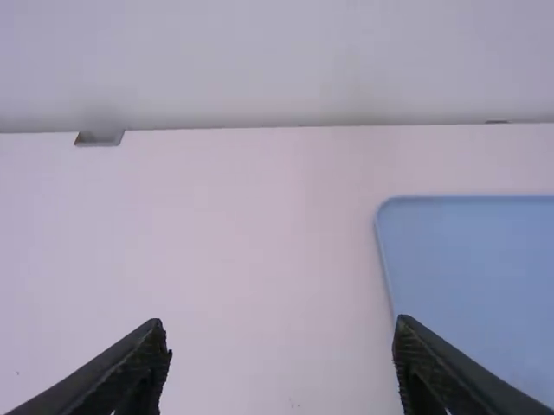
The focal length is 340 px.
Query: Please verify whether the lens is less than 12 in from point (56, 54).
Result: no
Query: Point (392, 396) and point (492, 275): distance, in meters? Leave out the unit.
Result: 0.165
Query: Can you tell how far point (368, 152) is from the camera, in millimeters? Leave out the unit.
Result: 455
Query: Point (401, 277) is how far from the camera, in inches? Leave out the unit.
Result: 13.5
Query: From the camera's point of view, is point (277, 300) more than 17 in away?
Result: no
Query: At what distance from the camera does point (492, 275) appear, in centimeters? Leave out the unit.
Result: 34.5
